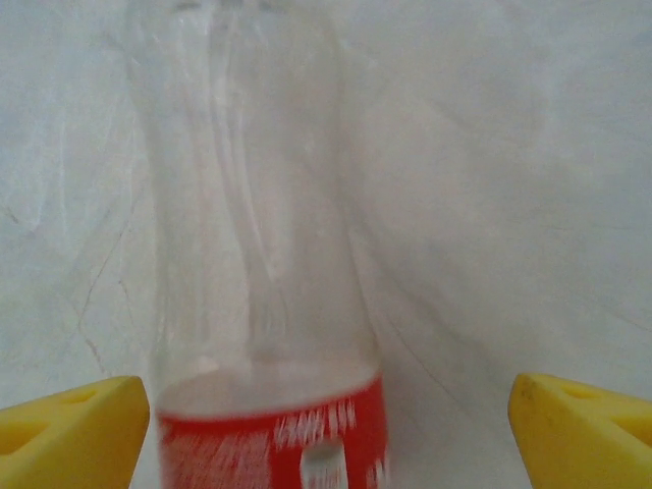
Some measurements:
Query: The spot at pixel [93, 285] — depth?
A. 77 cm
B. 36 cm
C. 17 cm
Result: C
Query: The spot at pixel [56, 64] — depth?
A. 18 cm
B. 34 cm
Result: A
Query: The spot at pixel [359, 362] — depth?
A. 26 cm
B. 14 cm
C. 7 cm
Result: B
Query: The spot at pixel [493, 242] — depth?
A. 8 cm
B. 5 cm
C. 13 cm
D. 3 cm
Result: C
Query: The spot at pixel [342, 168] — depth?
A. 5 cm
B. 9 cm
C. 3 cm
D. 14 cm
Result: D
Query: The spot at pixel [225, 24] — depth?
A. 9 cm
B. 16 cm
Result: B
